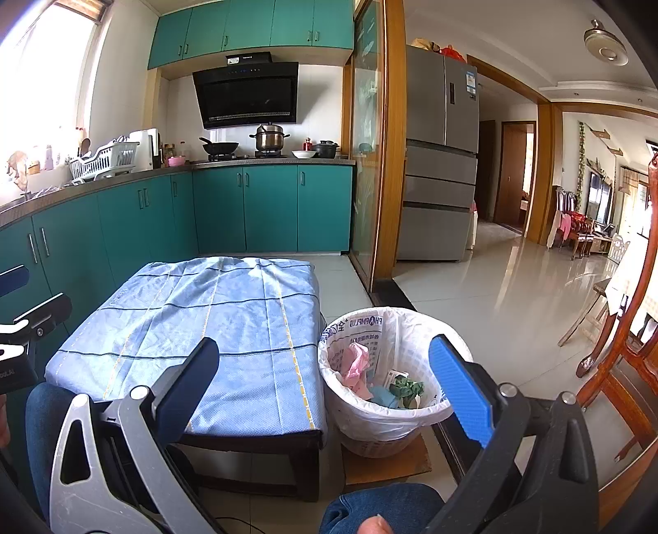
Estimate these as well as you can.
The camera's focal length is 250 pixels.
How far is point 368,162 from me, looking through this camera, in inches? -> About 61 in
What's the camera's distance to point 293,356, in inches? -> About 15 in
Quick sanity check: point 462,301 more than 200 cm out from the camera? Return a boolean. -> False
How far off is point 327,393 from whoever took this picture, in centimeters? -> About 35 cm
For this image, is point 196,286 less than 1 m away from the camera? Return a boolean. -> True
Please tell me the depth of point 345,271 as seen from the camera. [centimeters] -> About 184 cm
